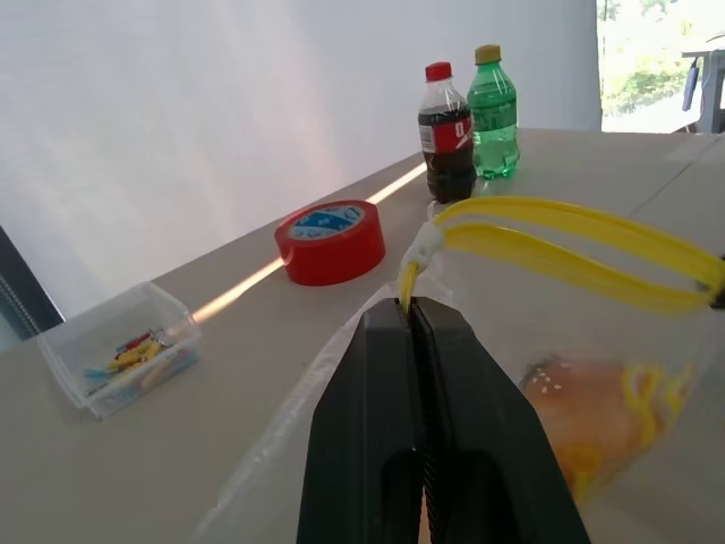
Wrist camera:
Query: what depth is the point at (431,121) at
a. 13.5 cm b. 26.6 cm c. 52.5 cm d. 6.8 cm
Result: c
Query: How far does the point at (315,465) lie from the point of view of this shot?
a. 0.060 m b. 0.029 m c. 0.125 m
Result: a
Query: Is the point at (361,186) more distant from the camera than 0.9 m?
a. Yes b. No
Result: b
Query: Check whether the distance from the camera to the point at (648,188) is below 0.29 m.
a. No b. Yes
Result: a
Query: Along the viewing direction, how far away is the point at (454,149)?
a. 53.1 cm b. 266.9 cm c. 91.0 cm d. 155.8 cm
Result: a
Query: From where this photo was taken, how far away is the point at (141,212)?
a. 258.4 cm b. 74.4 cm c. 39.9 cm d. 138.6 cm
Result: b
